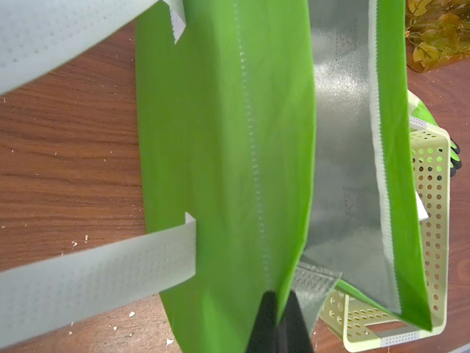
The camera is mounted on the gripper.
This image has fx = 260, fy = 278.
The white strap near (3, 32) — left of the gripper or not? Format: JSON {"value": true}
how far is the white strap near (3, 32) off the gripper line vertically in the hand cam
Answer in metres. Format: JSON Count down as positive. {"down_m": -0.081}
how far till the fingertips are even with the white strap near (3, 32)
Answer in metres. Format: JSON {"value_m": 0.021}
